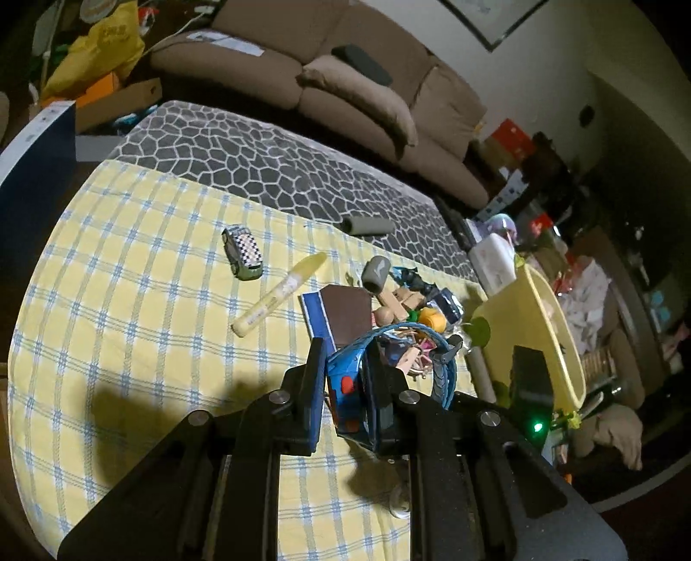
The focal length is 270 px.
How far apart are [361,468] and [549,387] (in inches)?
6.86

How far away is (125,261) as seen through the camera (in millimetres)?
181

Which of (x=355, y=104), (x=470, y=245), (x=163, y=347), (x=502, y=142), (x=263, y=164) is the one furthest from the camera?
(x=502, y=142)

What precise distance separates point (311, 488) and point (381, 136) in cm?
107.4

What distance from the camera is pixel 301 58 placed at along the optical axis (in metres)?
1.008

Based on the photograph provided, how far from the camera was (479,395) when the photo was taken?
347 millimetres

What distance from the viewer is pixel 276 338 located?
0.235 metres

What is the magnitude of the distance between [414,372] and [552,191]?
3.065 metres

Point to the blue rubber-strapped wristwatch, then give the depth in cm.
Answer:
[352, 399], 10.0 cm

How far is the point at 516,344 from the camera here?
33.3cm

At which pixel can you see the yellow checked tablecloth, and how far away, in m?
(130, 345), 0.153 m

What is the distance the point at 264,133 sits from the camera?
1.359ft

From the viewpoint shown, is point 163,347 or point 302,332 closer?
point 163,347

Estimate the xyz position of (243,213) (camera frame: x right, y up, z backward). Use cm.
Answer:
(-11.6, 7.7, -29.2)

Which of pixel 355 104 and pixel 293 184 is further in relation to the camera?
pixel 355 104

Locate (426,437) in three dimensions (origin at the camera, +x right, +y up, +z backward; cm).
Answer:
(2.2, -4.3, -6.1)

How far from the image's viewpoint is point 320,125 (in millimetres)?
870

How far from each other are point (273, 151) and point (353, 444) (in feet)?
1.398

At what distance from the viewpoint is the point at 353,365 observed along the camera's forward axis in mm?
106
